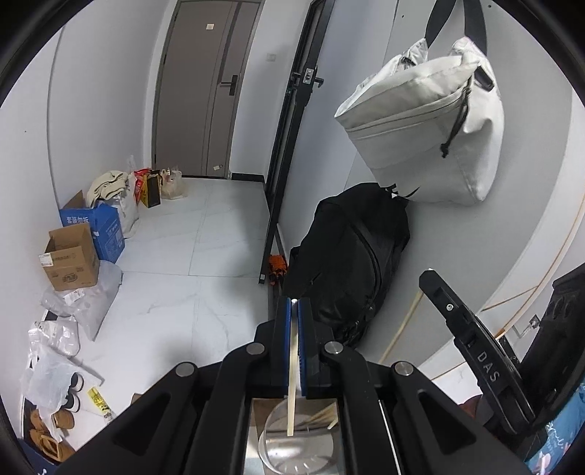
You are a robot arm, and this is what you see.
> Which is nearest the camera out of pixel (251, 100) and pixel (437, 229)?
Pixel (437, 229), I think.
> Which is nearest the camera out of pixel (418, 338) and pixel (174, 102)?
Pixel (418, 338), I think.
> Which is nearest the camera out of pixel (416, 242) and pixel (214, 372)?
Pixel (214, 372), I think.
> is pixel (266, 222) further away than 4000 millimeters from cam
No
> In the actual world, pixel (174, 102) is how far from pixel (214, 372) (mm)?
Estimated: 2378 millimeters.
